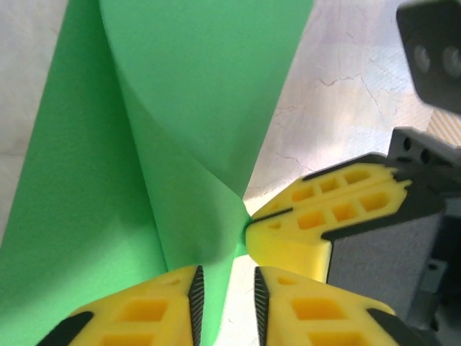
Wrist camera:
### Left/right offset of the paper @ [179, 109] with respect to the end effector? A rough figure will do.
left: 2 cm

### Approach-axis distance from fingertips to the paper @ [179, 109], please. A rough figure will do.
4 cm

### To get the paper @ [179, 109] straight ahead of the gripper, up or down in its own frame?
up

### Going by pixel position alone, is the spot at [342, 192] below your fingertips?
no

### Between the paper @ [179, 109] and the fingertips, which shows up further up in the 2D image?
the paper @ [179, 109]

